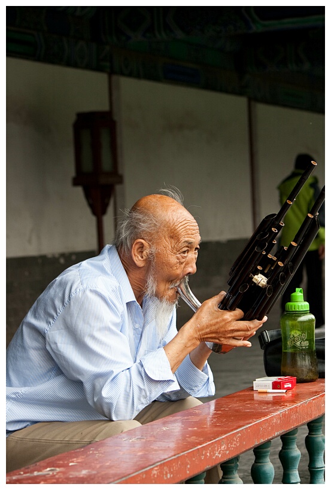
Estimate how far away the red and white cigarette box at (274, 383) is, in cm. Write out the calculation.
Endpoints: (253, 383), (296, 383)
Actual size ≈ 13.6 cm
Size in the image = 296 - 253 = 43 px
Focal length ≈ 790 px
Depth = focal length · actual size / size in the image = 790 · 13.6 / 43 = 249.9 cm
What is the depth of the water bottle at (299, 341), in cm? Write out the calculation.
Endpoints: (299, 288), (299, 382)
Actual size ≈ 31.1 cm
Size in the image = 382 - 288 = 94 px
Depth = focal length · actual size / size in the image = 790 · 31.1 / 94 = 261.4 cm
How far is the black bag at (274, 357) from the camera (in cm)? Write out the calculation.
Endpoints: (260, 347), (324, 347)
Actual size ≈ 22.3 cm
Size in the image = 324 - 260 = 64 px
Depth = focal length · actual size / size in the image = 790 · 22.3 / 64 = 275.3 cm
